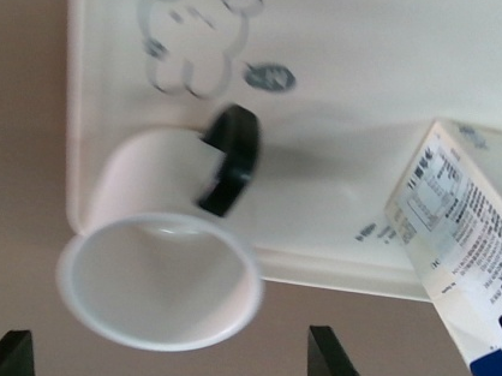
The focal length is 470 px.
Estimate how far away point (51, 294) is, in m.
0.357
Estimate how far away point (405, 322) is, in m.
0.360
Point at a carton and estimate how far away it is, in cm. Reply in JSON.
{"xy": [485, 204], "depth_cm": 21.7}
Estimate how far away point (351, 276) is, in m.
0.329
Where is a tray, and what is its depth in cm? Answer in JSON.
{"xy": [352, 36], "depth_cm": 23.9}
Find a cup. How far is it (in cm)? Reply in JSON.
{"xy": [157, 276], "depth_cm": 28.7}
